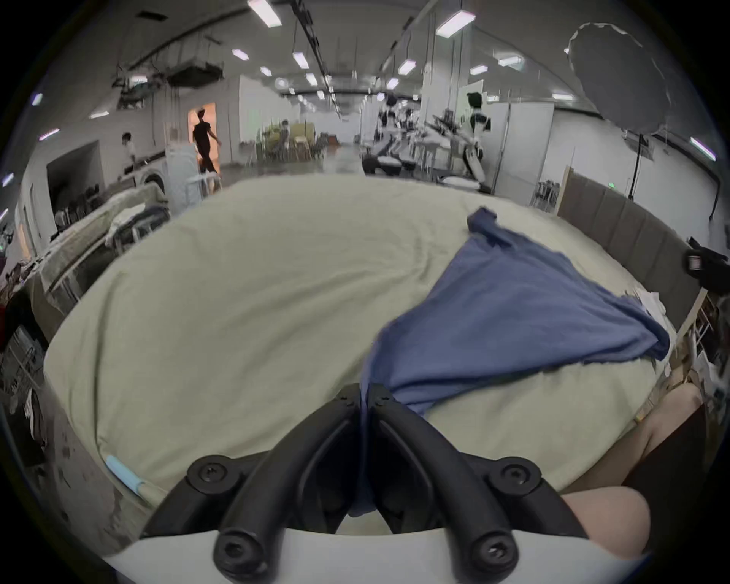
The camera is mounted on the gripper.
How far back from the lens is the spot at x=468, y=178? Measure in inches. 95.9 in
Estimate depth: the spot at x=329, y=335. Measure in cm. 20.0 cm
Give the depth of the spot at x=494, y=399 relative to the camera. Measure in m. 0.151 m
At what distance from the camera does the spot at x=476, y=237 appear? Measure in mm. 409 mm
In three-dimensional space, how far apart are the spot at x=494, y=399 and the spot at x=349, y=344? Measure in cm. 14.1 cm
